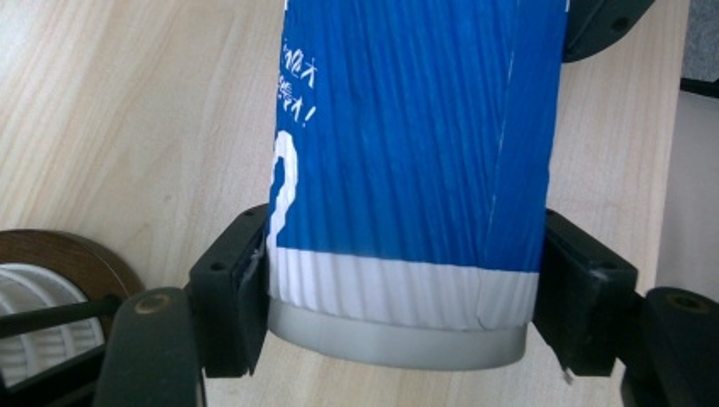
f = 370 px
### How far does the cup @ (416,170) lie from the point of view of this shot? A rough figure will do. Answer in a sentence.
The distance from the camera to the cup @ (416,170) is 5 centimeters.

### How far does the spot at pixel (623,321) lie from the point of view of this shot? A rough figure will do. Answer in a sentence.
The distance from the camera to the spot at pixel (623,321) is 6 centimeters.

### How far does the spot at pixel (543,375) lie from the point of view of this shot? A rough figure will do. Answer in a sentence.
The distance from the camera to the spot at pixel (543,375) is 17 centimeters.

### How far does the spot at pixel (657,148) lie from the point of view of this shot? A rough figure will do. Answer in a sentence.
The distance from the camera to the spot at pixel (657,148) is 18 centimeters.

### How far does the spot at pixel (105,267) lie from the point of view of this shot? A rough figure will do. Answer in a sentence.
The distance from the camera to the spot at pixel (105,267) is 15 centimeters.

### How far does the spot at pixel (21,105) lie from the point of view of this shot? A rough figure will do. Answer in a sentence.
The distance from the camera to the spot at pixel (21,105) is 17 centimeters.

